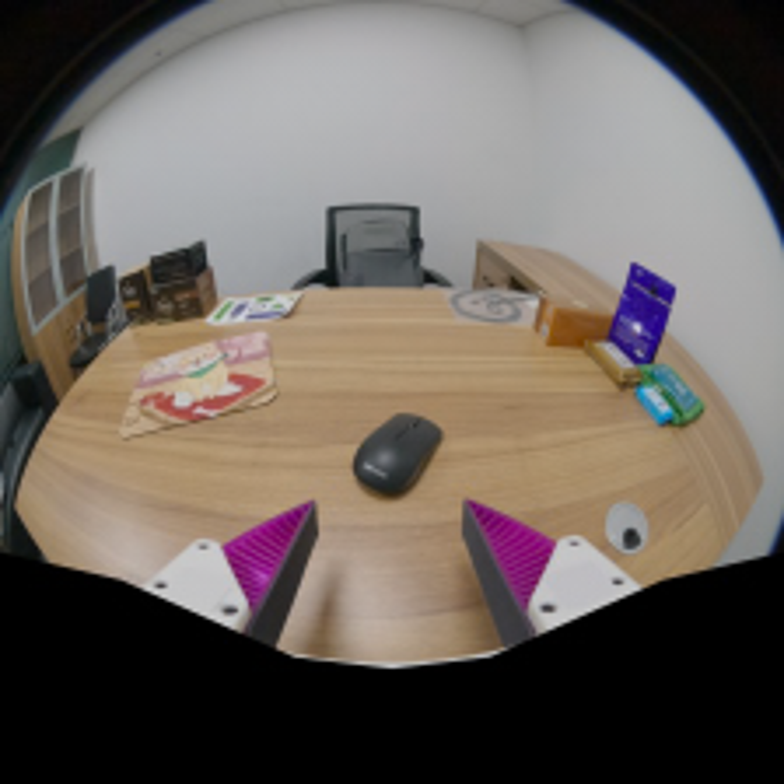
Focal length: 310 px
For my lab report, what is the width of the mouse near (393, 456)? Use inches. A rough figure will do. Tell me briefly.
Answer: Approximately 2 inches.
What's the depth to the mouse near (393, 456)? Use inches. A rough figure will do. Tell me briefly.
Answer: 11 inches, roughly.
